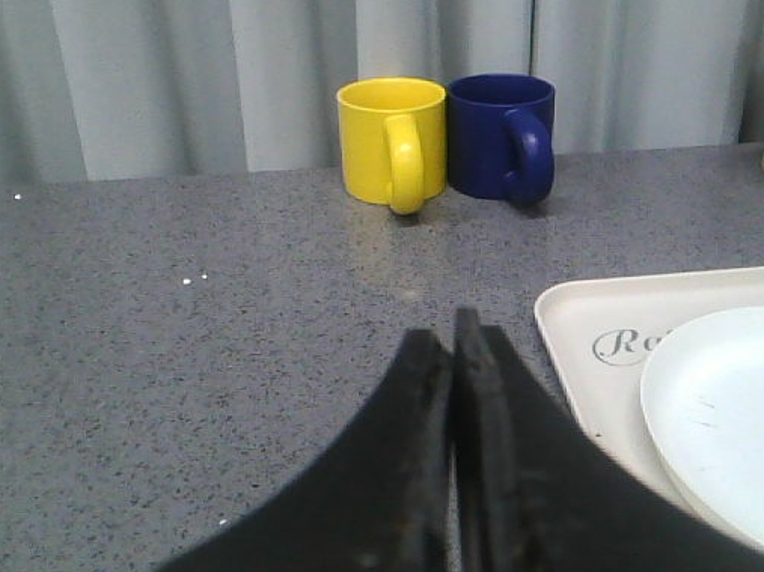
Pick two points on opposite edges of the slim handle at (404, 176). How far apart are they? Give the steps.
Actual span ≈ 7.4 cm
Endpoints: (401, 114), (407, 212)
Span in pixels = √((407 - 401)² + (212 - 114)²) = 98 px
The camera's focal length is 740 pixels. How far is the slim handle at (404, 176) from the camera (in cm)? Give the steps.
Depth = focal length · actual span / span in pixels = 740 · 7.4 / 98 = 55.9 cm
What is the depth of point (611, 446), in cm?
35.0
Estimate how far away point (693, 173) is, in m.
0.642
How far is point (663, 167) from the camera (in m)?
0.654
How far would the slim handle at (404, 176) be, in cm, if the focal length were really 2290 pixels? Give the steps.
Depth = focal length · actual span / span in pixels = 2290 · 7.4 / 98 = 172.9 cm
